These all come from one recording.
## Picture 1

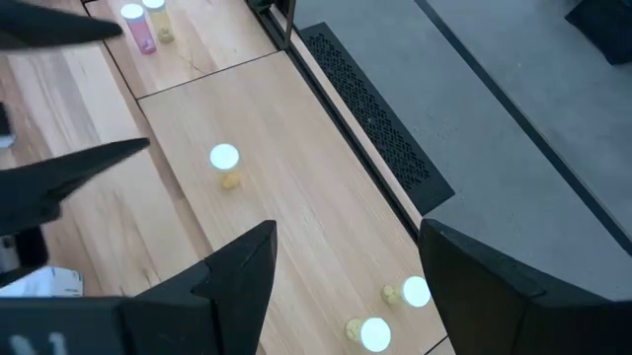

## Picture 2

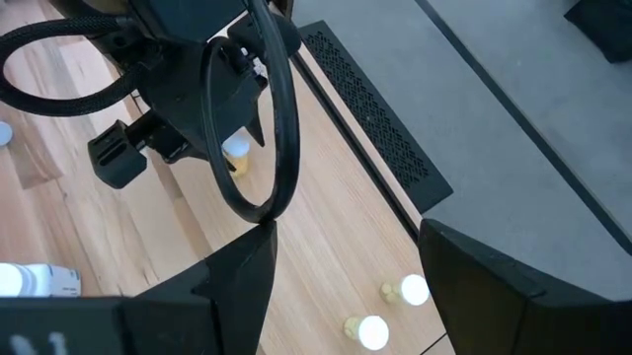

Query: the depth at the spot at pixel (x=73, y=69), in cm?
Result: about 42.0 cm
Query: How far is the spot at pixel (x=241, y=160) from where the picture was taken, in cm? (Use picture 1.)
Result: about 37.5 cm
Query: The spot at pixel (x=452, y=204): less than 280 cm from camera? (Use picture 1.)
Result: yes
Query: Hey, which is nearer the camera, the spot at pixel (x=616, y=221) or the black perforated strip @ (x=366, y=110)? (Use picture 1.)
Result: the black perforated strip @ (x=366, y=110)
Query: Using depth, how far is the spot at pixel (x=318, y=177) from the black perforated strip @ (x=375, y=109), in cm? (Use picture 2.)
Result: about 50.9 cm
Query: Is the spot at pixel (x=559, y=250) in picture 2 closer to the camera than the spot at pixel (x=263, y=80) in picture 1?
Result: no
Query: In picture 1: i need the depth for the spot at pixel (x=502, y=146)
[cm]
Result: about 161.1 cm
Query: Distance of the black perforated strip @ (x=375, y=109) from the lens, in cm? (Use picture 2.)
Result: about 83.5 cm
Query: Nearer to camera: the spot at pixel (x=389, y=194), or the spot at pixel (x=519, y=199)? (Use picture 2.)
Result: the spot at pixel (x=389, y=194)
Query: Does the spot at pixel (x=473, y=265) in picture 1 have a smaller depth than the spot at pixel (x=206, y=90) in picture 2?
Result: yes
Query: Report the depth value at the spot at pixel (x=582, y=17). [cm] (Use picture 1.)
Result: about 201.2 cm
